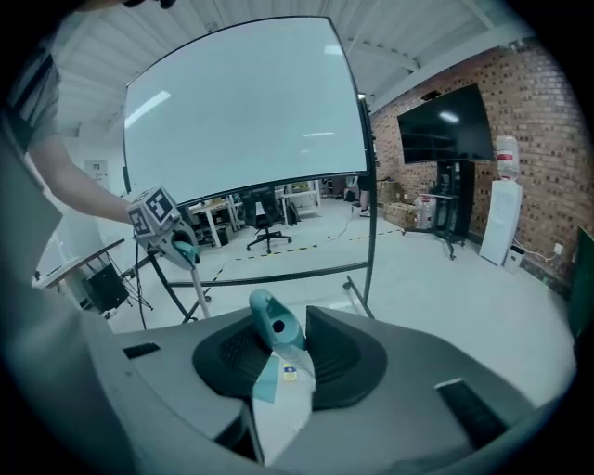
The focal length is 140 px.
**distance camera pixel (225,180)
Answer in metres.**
Pixel (225,180) sits about 0.500 meters away.

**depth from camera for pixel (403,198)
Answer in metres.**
2.394 meters, roughly.

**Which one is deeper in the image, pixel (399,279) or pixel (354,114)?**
My answer is pixel (399,279).

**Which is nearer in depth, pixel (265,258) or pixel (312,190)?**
Pixel (265,258) is closest.

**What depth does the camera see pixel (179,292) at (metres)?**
1.174 meters.

